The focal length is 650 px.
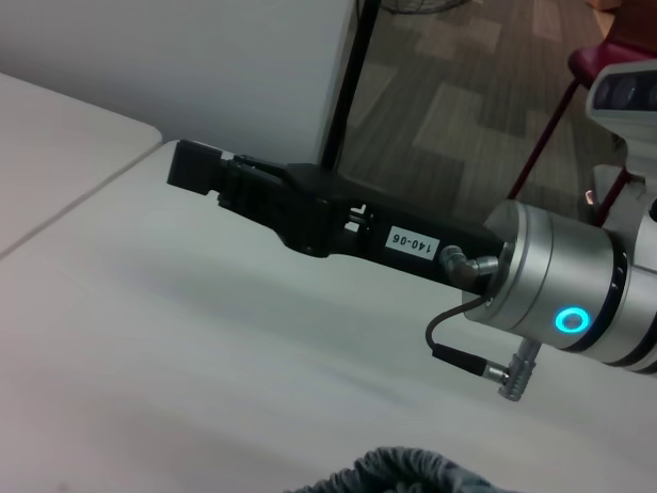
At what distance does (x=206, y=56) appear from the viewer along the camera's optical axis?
2.309ft

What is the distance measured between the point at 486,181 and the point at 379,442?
193.6cm

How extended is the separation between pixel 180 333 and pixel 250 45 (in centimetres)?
35.8

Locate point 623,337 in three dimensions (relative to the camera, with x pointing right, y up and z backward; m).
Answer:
(0.125, -0.039, -0.279)

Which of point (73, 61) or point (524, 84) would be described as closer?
point (73, 61)

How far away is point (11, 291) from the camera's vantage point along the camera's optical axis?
45.6cm

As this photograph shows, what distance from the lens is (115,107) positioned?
0.761m

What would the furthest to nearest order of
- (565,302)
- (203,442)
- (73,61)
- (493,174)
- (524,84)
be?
(524,84)
(493,174)
(73,61)
(203,442)
(565,302)

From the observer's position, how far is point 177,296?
49.0 cm

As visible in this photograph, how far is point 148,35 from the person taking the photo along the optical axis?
70.6cm

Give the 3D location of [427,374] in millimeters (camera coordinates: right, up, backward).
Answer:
(72, -93, -477)

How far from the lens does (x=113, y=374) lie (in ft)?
1.362

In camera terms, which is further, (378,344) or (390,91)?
(390,91)

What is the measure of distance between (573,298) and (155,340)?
0.926 ft

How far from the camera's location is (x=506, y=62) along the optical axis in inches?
138.04

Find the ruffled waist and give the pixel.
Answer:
(405, 476)

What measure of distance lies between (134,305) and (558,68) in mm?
3551

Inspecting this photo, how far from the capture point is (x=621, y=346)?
0.282 metres
